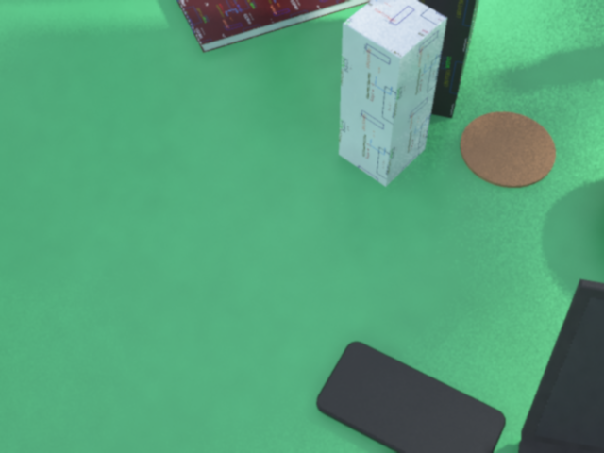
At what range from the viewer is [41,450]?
707 mm

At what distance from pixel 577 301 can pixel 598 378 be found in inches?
3.46

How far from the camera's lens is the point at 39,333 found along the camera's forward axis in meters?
0.77

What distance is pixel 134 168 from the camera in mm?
874

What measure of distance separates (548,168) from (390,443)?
353mm

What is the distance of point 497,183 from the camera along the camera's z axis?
849 mm

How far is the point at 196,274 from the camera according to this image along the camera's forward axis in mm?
800

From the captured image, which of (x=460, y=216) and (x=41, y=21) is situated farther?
(x=41, y=21)

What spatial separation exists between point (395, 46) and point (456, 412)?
325 mm

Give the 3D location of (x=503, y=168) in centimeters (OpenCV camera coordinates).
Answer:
(21.5, -6.2, 86.0)

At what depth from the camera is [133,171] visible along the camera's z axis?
0.87 meters

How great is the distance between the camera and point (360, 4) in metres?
1.01

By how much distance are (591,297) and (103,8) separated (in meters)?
0.71

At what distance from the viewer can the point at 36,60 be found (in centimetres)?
96.5

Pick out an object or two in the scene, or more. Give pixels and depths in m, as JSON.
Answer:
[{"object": "phone", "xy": [406, 406], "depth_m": 0.712}, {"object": "box", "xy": [388, 84], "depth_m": 0.734}, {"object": "coaster", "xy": [508, 149], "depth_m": 0.874}]

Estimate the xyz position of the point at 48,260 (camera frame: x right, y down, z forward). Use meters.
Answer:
(-0.250, 0.034, 0.812)
